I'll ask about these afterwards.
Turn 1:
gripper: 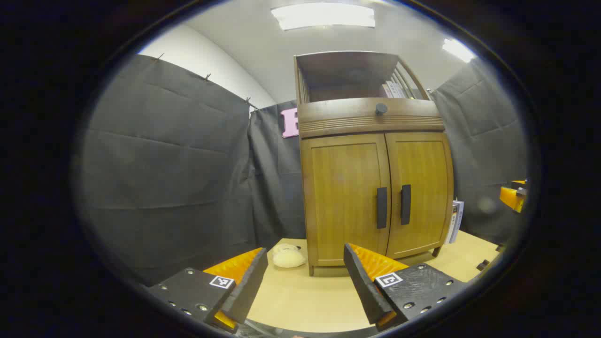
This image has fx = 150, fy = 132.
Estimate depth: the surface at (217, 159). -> About 918 mm
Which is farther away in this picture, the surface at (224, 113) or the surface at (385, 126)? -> The surface at (224, 113)
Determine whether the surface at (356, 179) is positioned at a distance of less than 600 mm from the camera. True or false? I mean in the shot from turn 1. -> True
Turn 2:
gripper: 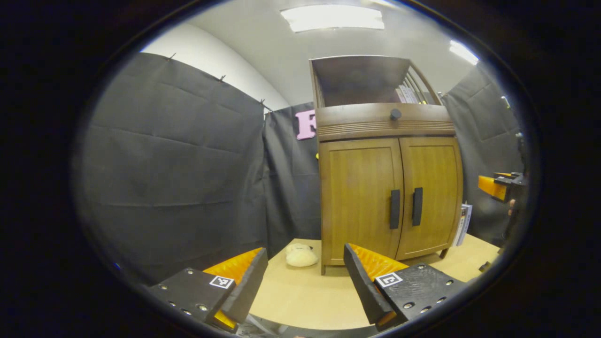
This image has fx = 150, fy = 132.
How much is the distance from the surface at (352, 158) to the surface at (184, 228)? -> About 883 mm
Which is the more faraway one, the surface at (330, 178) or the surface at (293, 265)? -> The surface at (293, 265)
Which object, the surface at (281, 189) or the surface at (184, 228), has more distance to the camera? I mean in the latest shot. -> The surface at (281, 189)
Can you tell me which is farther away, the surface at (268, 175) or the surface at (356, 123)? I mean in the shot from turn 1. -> The surface at (268, 175)
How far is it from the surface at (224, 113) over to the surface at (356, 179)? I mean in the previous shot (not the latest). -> About 1118 mm
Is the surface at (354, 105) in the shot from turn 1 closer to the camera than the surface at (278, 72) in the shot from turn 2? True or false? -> True
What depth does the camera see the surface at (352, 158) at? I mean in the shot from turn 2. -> About 452 mm
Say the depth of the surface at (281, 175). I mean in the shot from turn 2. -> About 1167 mm
